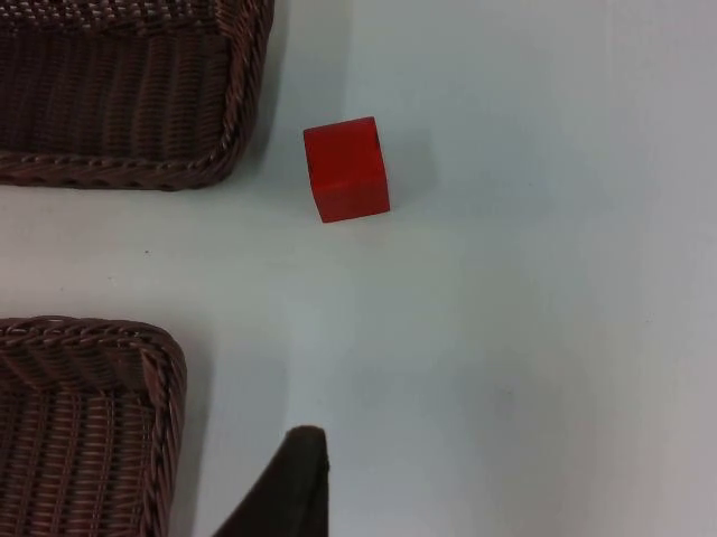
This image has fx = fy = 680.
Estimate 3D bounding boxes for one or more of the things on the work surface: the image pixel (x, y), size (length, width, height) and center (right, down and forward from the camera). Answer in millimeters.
red cube: [347, 175], [50, 48, 50], [-7, -64, 471] mm

